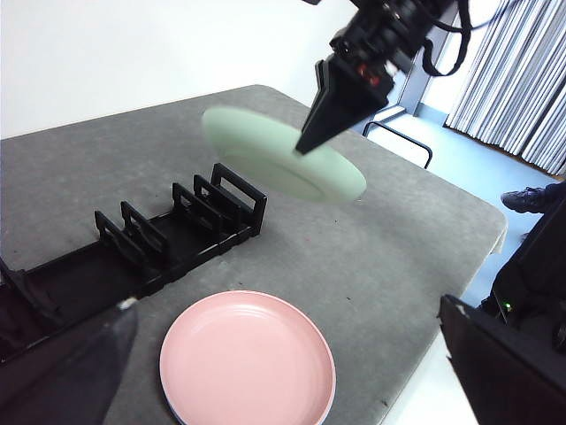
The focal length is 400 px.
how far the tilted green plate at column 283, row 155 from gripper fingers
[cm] Around 30 cm, I'd say.
